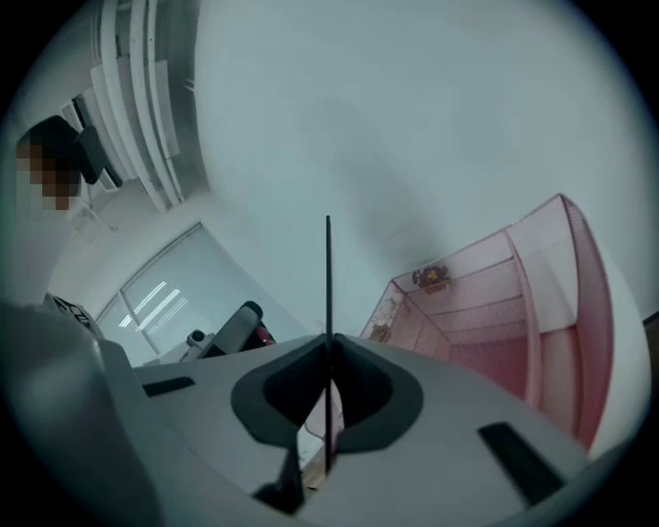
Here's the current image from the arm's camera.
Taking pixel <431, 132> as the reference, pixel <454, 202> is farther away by 6.8 cm.
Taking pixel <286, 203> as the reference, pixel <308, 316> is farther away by 63.4 cm.
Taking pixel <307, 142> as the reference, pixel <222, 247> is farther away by 84.1 cm.
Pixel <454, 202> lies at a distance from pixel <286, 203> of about 64.0 cm.
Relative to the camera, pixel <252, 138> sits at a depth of 53.5 cm.
